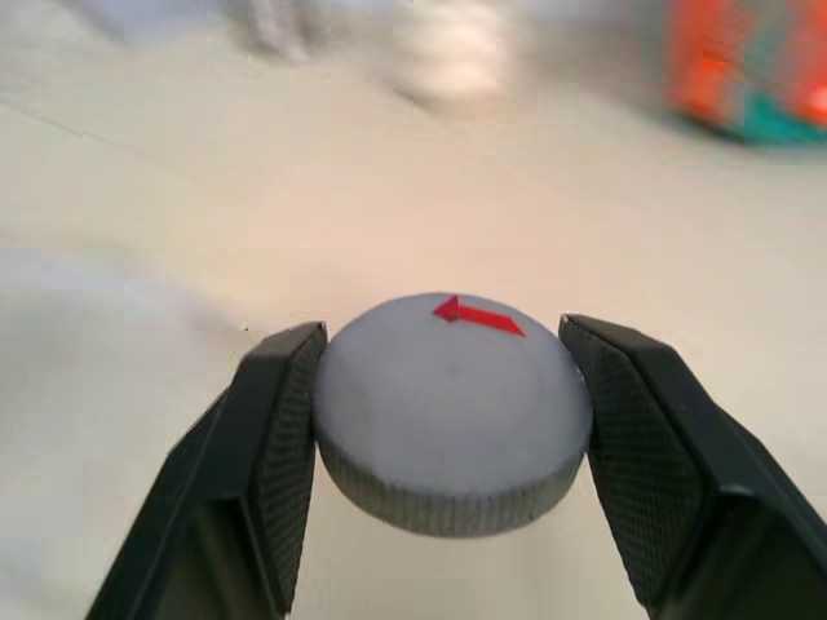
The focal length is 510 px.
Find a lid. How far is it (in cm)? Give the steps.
Location: (450, 411)
Endpoints: (314, 401), (589, 430)
Apparent size = √((589 - 314)² + (430 - 401)²) = 277 px
Actual size ≈ 4.4 cm
Depth = focal length · actual size / apparent size = 510 · 4.4 / 277 = 8.1 cm
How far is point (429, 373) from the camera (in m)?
0.082
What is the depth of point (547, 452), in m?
0.073
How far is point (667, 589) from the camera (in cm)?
6.3
